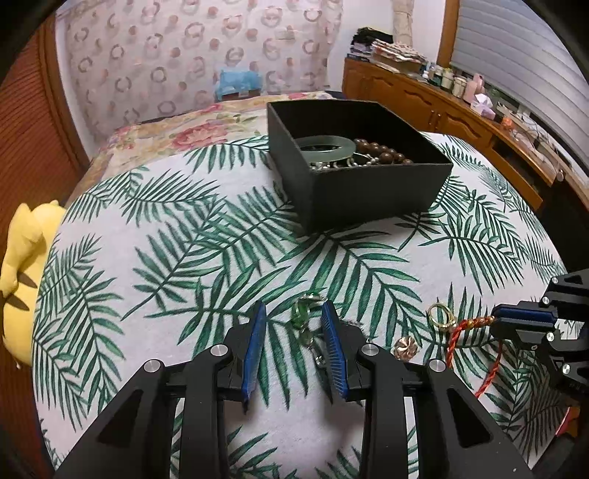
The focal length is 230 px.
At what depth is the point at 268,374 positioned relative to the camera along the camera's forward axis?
0.362ft

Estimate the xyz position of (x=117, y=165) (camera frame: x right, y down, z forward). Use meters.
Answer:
(-0.743, -0.360, 0.683)

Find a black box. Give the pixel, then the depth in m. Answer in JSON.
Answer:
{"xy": [368, 192], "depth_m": 0.142}

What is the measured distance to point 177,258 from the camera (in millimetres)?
149

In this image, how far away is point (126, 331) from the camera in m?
0.115

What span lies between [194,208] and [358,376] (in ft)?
0.568

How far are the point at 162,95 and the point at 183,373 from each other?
2.046 meters

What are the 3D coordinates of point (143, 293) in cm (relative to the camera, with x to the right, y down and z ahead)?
(-10.5, 3.0, 13.1)

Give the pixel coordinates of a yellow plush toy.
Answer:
(22,273)

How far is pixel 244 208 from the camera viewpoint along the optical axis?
7.00 inches

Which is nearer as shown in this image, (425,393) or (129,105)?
(425,393)

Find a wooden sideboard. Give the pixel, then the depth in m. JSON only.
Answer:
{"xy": [460, 111], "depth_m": 0.809}

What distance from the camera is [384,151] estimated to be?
0.206 m

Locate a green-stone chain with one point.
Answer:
(304, 324)

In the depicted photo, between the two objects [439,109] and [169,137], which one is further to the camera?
[439,109]

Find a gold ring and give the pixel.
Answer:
[442, 317]

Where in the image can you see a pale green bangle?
(324,149)

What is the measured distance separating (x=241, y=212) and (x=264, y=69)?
6.369 feet

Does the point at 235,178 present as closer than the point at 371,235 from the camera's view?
No

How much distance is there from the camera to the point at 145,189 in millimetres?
192

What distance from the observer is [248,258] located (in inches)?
5.97

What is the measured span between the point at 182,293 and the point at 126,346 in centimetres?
5.7

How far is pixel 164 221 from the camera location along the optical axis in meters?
0.168
